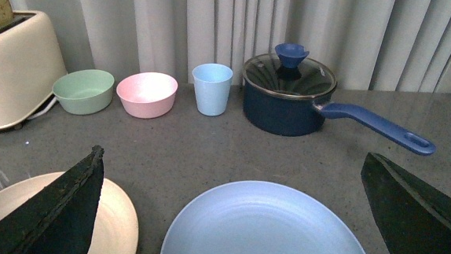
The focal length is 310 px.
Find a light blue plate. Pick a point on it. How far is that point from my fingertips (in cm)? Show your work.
Where the fingertips would meet: pixel (229, 161), depth ~ 10.0 cm
Light blue plate: pixel (267, 233), depth ~ 37.8 cm
Forward = object depth - fingertip depth = 37.8 - 10.0 = 27.8 cm
Right of the fingertips ~ 6.9 cm
Down from the fingertips ~ 15.0 cm
Total distance = sqrt(forward**2 + right**2 + down**2) = sqrt(27.8**2 + 6.9**2 + 15.0**2) = 32.3 cm
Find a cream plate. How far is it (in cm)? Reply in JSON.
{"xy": [113, 221], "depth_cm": 37.5}
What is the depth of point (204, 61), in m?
0.677
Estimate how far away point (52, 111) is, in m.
0.604
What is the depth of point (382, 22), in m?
0.605
